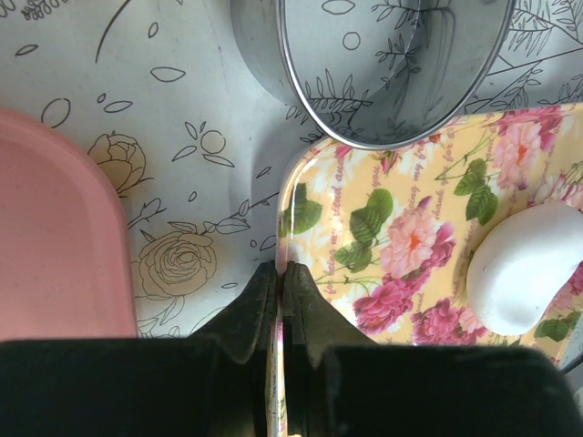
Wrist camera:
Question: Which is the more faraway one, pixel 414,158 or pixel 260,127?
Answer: pixel 414,158

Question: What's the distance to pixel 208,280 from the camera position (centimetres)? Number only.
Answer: 14.2

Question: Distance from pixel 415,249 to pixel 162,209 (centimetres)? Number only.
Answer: 11.2

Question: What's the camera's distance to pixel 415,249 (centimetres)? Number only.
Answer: 17.7

